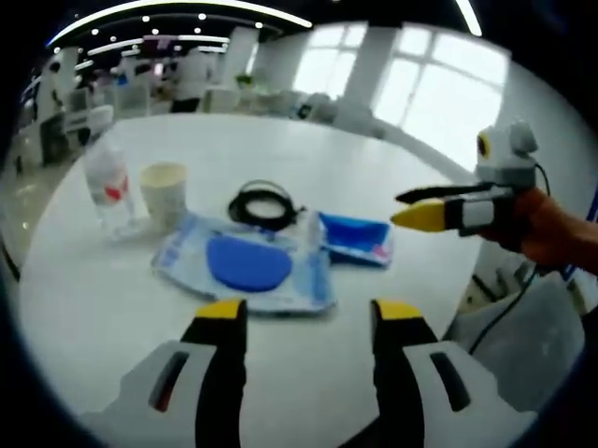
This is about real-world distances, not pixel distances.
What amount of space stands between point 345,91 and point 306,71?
139.2 cm

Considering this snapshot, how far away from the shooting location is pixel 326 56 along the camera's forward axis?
9.548 feet

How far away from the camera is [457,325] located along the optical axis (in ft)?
0.774

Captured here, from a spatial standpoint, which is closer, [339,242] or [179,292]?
[179,292]

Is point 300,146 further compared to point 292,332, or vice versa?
point 300,146

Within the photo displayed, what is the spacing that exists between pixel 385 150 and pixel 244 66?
4.978 m

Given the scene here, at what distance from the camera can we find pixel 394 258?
0.333m

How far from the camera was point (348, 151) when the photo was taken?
2.802 feet

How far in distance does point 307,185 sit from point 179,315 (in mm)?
378

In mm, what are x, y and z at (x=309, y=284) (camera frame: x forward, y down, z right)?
(231, 78, 3)

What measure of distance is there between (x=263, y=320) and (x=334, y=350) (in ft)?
0.267

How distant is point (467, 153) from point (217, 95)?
3.375 meters

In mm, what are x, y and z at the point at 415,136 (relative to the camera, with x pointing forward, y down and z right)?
(2095, -1050, 1371)

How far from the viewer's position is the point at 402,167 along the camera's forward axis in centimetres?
100.0

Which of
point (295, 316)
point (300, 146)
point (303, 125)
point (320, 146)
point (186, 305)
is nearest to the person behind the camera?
point (186, 305)

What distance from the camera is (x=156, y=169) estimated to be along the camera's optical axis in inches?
8.10

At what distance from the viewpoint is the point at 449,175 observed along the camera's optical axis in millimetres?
1846

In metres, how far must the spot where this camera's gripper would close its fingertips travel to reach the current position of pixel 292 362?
0.094

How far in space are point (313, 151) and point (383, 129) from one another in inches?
88.61

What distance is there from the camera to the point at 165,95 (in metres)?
1.627

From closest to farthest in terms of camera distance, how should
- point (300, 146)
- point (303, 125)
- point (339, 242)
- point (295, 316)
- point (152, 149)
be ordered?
point (295, 316) → point (339, 242) → point (152, 149) → point (300, 146) → point (303, 125)

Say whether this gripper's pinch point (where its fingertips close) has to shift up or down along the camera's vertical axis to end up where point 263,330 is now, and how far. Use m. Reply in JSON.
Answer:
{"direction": "down", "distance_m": 0.062}

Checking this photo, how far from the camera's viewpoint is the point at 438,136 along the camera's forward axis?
6.079 feet

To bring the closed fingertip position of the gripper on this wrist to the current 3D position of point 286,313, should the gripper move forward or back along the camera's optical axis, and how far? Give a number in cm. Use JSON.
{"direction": "forward", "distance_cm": 7.7}

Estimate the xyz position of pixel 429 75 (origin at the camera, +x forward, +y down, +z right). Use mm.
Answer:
(1661, -1841, 1558)

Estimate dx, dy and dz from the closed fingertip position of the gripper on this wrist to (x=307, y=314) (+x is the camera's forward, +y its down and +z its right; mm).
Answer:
(83, 56, 4)

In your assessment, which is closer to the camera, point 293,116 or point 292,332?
point 292,332
